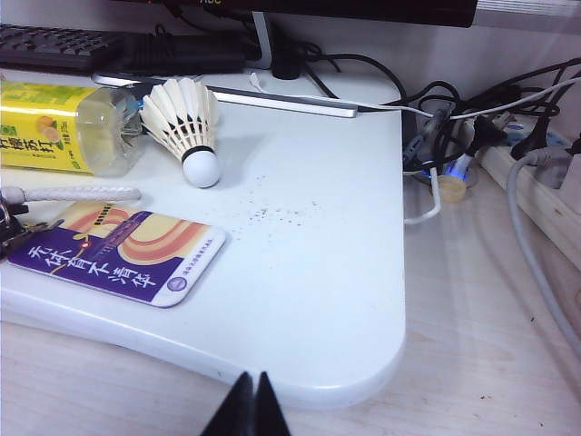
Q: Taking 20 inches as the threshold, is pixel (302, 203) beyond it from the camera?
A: No.
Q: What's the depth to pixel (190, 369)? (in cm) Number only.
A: 20.4
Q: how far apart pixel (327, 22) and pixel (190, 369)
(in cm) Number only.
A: 47.8
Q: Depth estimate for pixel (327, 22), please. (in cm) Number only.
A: 54.0
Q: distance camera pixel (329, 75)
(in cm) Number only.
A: 54.4
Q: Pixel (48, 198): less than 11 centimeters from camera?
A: No.
